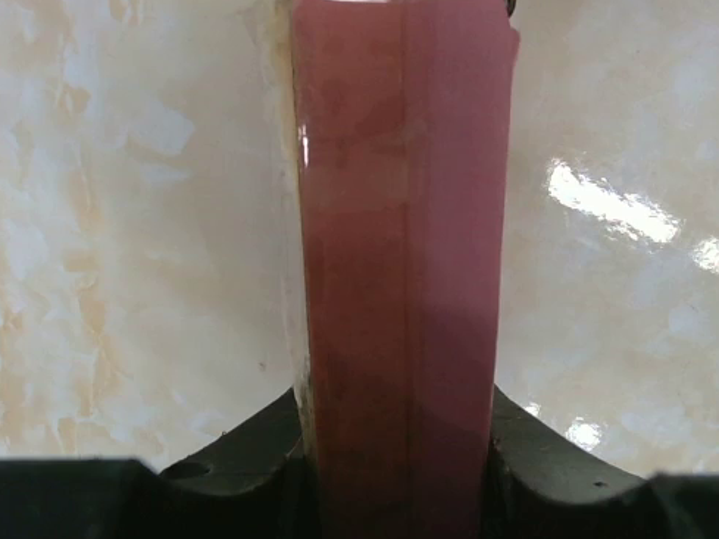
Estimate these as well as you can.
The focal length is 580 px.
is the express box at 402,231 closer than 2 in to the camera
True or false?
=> False
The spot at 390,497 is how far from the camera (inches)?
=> Around 2.9 in.
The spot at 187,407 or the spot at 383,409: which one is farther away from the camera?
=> The more distant is the spot at 187,407.
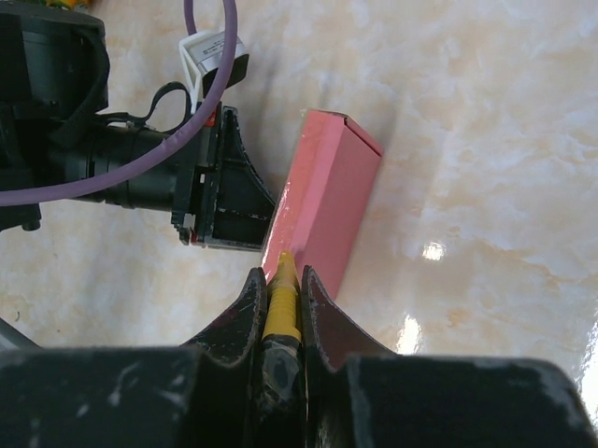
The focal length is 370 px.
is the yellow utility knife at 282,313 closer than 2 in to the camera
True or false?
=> False
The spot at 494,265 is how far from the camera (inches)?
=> Around 9.3 in.
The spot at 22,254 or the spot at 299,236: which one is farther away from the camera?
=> The more distant is the spot at 22,254.
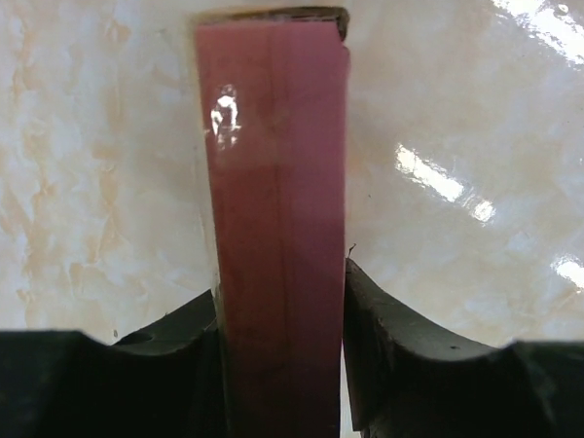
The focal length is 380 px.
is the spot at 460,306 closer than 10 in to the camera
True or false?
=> True
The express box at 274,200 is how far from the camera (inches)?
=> Around 2.9 in.
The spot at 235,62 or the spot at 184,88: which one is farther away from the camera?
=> The more distant is the spot at 184,88.
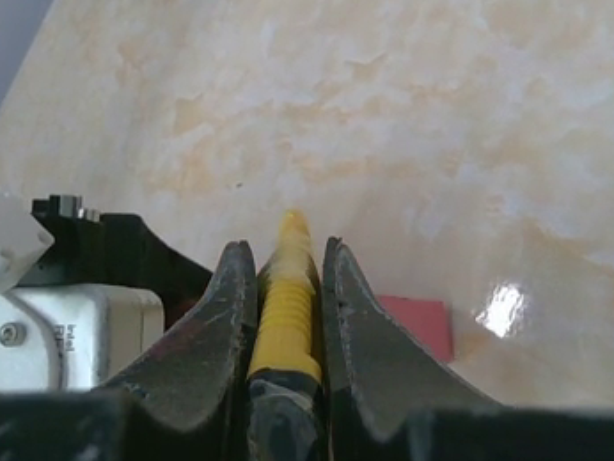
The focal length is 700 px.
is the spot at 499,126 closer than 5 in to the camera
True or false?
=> False
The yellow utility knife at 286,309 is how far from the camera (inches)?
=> Around 4.4 in.
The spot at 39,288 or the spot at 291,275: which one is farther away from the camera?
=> The more distant is the spot at 39,288.
